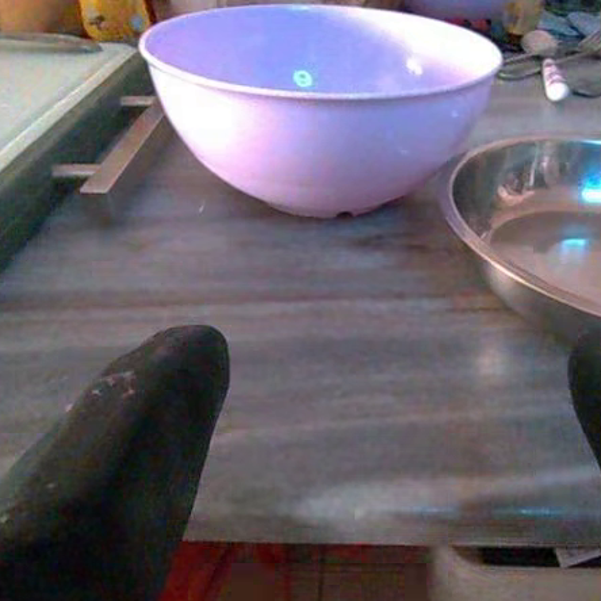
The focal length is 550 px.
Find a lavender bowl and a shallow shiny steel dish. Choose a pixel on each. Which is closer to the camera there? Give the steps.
Lavender bowl: at (324, 108), depth ≈ 16.9 cm
Shallow shiny steel dish: at (588, 233), depth ≈ 23.3 cm
Comparison: 16.9 < 23.3
Answer: lavender bowl
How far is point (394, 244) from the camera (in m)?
0.224
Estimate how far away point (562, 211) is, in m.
0.237
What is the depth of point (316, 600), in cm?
78.8
